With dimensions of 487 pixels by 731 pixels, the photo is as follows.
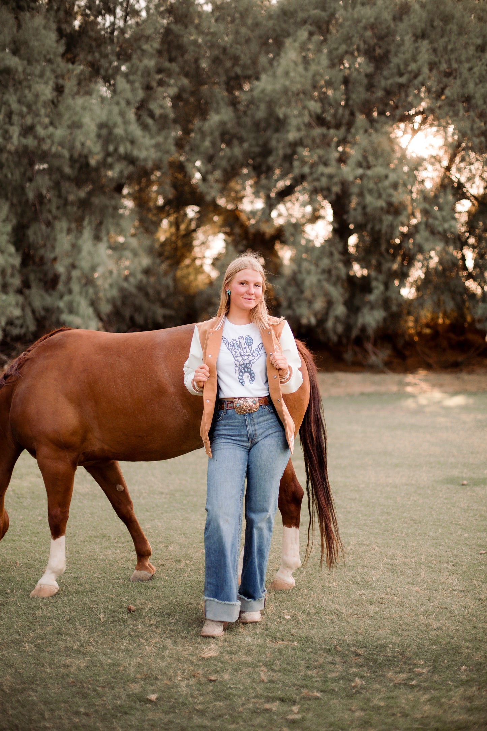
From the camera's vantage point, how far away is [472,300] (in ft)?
39.0

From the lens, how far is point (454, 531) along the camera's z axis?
369 centimetres

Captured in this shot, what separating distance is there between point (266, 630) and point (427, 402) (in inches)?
301

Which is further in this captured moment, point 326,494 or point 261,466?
point 326,494

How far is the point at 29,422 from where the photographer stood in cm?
294

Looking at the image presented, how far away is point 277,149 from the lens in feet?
36.7

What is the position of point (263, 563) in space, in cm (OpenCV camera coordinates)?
(9, 90, 254)

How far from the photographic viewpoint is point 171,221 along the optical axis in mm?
13281

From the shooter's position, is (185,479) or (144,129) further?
(144,129)

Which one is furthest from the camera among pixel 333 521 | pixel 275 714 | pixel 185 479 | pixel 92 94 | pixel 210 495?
pixel 92 94

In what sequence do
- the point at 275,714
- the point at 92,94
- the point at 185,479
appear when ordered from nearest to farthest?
the point at 275,714 → the point at 185,479 → the point at 92,94

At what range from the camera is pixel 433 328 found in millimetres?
14148

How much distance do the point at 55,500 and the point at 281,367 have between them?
4.74ft

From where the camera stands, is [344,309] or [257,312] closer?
[257,312]

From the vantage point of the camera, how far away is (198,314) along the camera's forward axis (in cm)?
1273

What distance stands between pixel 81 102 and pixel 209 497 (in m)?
9.21

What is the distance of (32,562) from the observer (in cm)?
336

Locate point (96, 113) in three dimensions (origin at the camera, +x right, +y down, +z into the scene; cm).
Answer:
(-256, -439, 970)

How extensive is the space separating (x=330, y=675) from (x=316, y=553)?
132 cm

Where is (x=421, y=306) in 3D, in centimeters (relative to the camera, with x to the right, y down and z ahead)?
(379, -125, 1184)

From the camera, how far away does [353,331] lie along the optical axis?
38.9ft

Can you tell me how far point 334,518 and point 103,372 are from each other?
4.81ft

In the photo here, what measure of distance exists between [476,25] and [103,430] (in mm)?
11785
